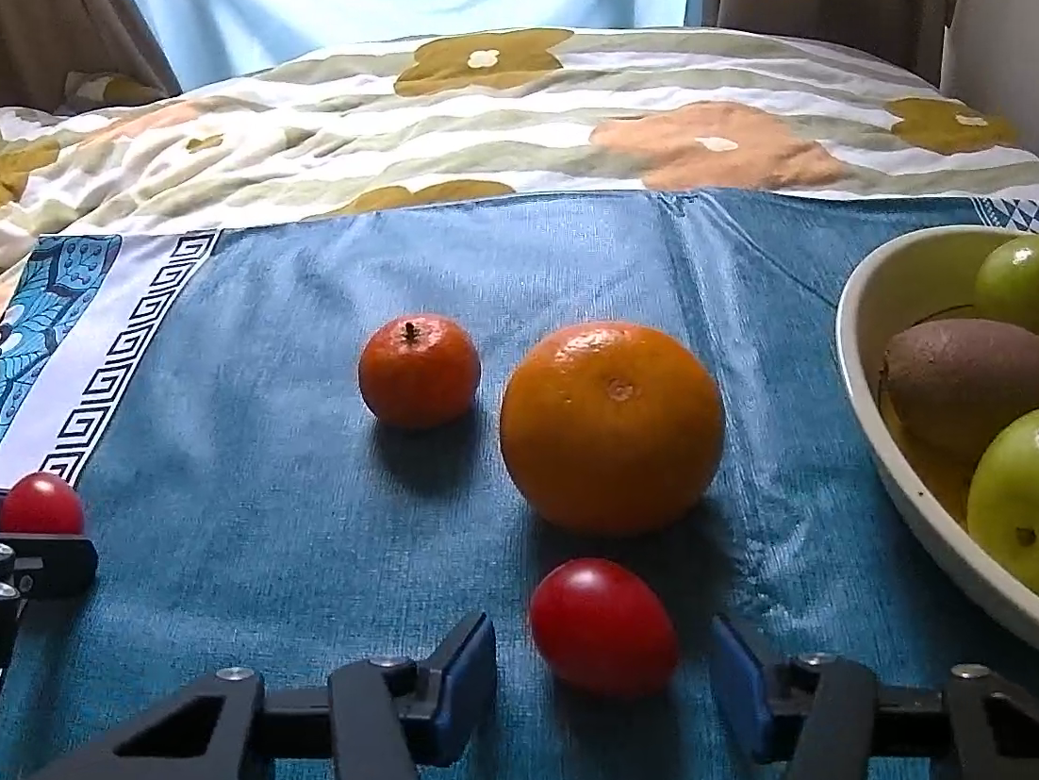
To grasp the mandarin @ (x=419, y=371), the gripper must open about 0.04 m.
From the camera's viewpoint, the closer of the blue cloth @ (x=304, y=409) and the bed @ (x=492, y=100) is the blue cloth.
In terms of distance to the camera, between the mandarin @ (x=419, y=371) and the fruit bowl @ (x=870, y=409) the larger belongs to the mandarin.
